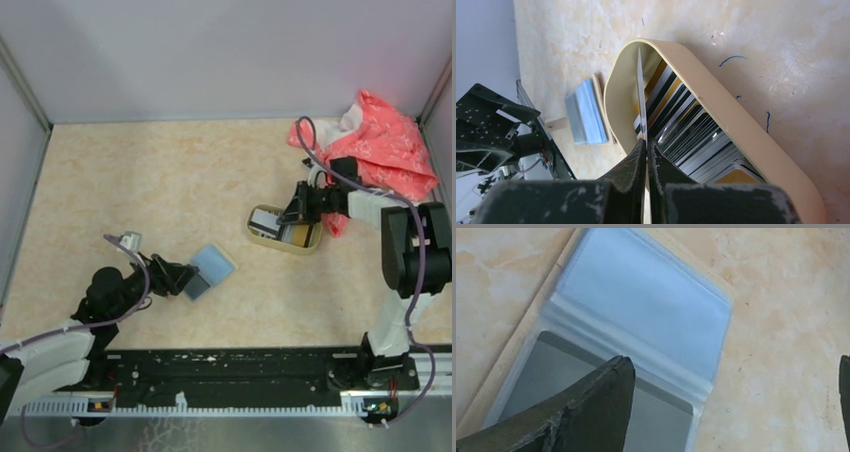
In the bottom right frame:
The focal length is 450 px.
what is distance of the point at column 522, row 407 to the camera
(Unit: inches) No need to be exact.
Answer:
8 inches
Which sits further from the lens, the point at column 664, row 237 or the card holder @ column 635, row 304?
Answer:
The point at column 664, row 237
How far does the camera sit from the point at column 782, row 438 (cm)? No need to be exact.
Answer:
27 centimeters
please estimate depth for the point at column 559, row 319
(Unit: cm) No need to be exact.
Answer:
21 centimeters
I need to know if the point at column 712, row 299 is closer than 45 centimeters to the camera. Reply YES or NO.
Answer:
YES
